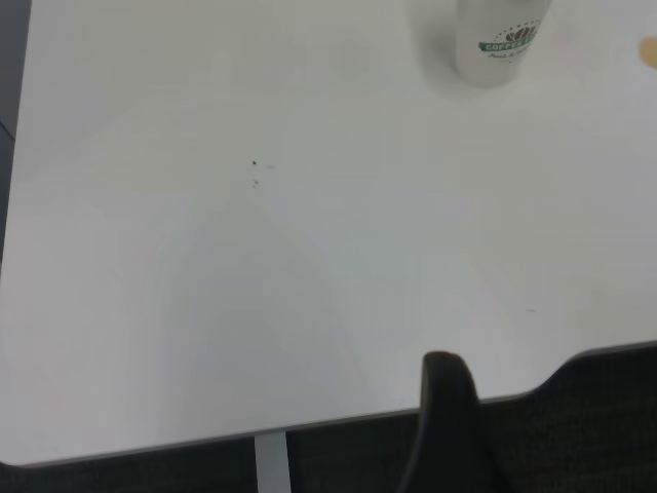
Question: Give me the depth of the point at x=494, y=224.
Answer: 52 centimeters

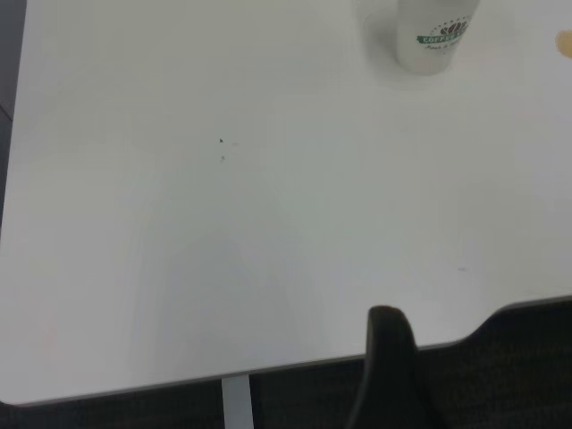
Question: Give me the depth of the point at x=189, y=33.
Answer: 63 centimeters

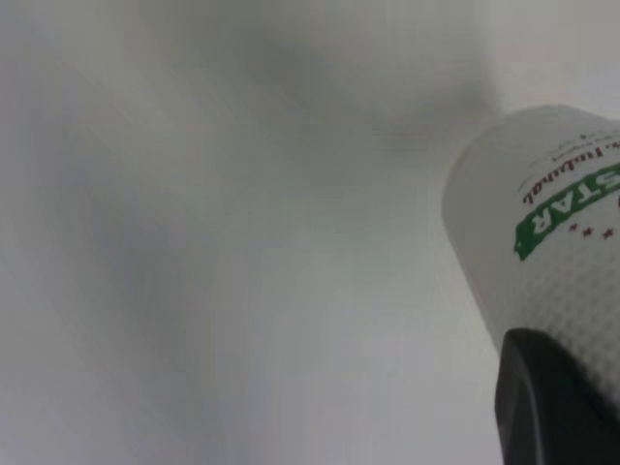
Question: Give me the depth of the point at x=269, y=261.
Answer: 27 centimeters

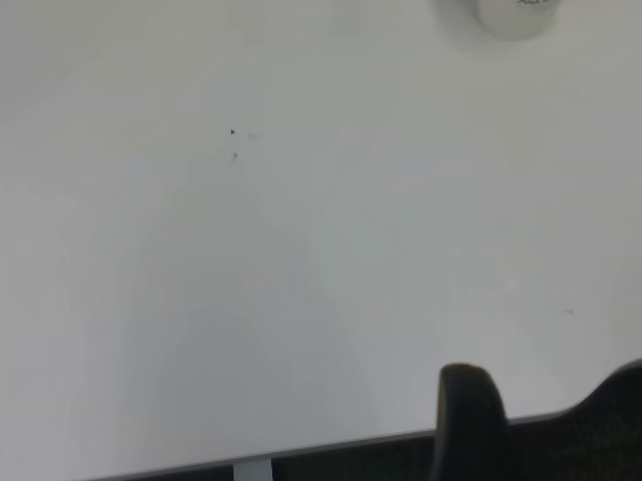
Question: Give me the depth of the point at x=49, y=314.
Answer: 51 centimeters

